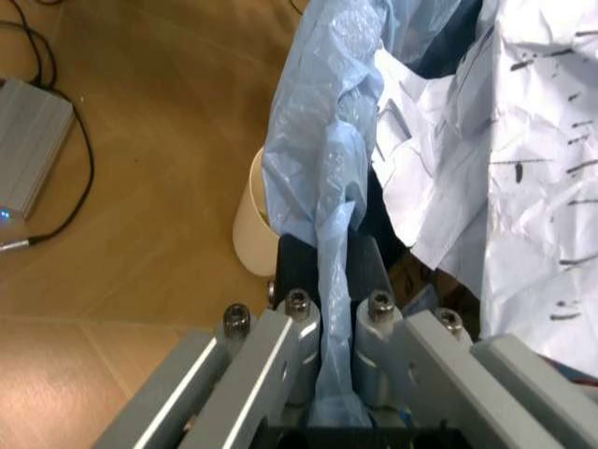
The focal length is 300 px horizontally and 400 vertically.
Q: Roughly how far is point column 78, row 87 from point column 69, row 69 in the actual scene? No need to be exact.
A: 5cm
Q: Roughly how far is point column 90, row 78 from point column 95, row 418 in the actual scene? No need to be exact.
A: 69cm
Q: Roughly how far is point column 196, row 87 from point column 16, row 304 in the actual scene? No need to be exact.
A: 66cm
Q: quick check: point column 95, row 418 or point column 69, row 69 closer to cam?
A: point column 95, row 418
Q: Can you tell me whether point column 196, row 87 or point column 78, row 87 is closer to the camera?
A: point column 78, row 87
